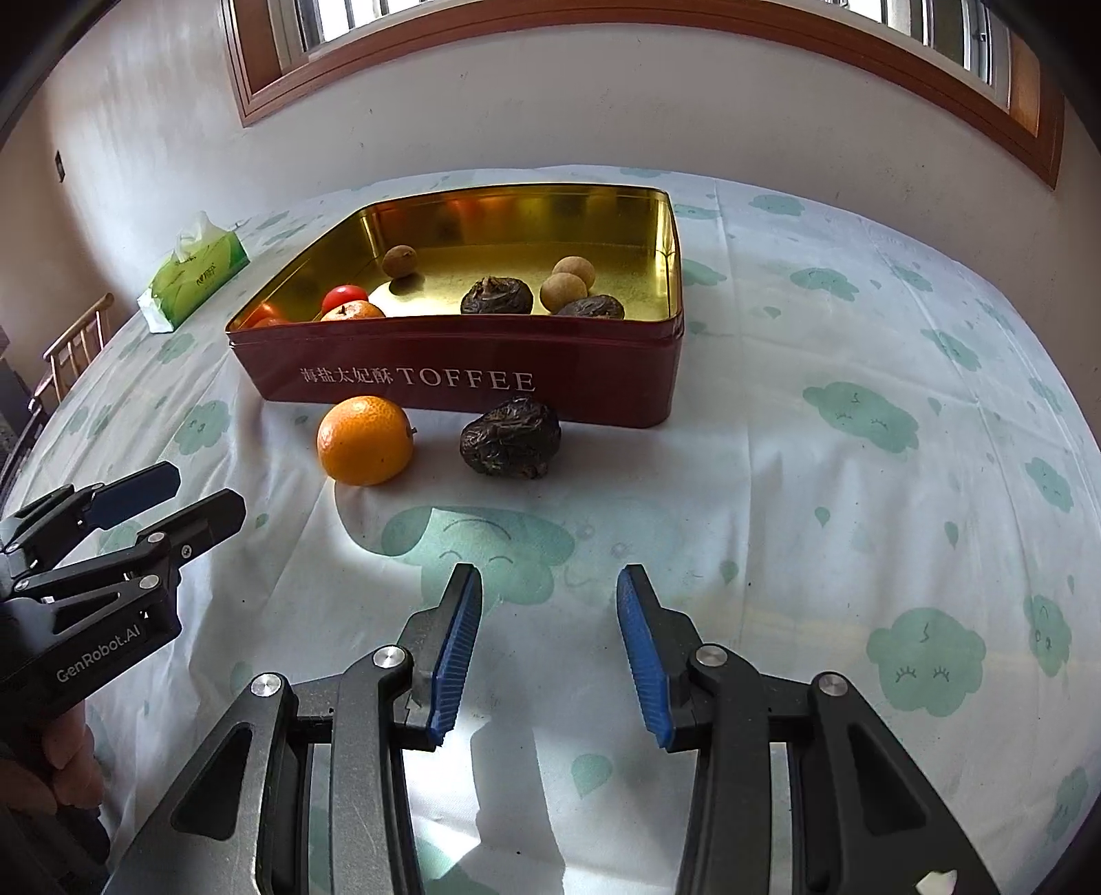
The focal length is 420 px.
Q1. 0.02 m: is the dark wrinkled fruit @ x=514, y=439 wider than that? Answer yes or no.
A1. Yes

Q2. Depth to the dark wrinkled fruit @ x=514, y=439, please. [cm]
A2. Relative to the camera, the dark wrinkled fruit @ x=514, y=439 sits at a depth of 14.2 cm.

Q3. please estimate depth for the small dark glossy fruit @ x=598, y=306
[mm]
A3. Relative to the camera, the small dark glossy fruit @ x=598, y=306 sits at a depth of 185 mm.

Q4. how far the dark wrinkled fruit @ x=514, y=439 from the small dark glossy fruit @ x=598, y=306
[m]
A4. As the crow flies, the dark wrinkled fruit @ x=514, y=439 to the small dark glossy fruit @ x=598, y=306 is 0.085 m.

